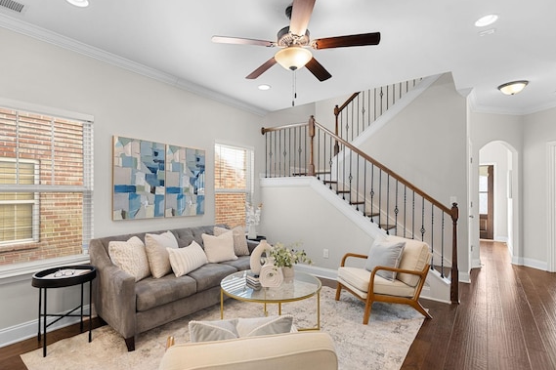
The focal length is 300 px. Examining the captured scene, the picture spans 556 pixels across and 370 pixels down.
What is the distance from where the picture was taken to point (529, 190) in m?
5.62

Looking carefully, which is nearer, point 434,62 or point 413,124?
point 434,62

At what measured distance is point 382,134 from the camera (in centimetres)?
529

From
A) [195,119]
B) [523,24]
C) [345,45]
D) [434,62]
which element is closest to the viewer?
[345,45]

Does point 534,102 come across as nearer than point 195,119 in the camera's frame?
No

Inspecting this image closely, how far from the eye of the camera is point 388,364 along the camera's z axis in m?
2.39

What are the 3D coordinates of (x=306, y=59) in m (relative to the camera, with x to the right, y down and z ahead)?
(0.23, -1.05, 2.51)

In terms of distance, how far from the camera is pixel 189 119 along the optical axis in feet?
14.1

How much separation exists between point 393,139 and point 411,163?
1.71ft

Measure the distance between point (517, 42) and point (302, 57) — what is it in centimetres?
238

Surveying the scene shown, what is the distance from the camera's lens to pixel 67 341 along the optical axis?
262 centimetres

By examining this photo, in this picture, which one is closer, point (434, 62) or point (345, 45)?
point (345, 45)

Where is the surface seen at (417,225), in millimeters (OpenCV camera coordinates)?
(2267, 654, 4927)

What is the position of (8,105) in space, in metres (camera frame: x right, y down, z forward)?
(-2.46, -0.72, 2.62)

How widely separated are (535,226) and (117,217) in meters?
6.85

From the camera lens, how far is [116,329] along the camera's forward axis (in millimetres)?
2576

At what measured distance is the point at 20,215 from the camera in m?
2.70

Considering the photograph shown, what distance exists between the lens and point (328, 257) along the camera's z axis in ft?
15.6

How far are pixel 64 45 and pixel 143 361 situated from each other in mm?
3116

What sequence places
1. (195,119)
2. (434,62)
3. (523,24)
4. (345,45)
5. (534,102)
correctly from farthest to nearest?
(534,102), (195,119), (434,62), (523,24), (345,45)

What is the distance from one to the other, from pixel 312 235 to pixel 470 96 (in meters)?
3.34

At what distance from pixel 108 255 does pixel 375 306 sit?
3058mm

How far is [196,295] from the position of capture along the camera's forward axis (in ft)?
10.2
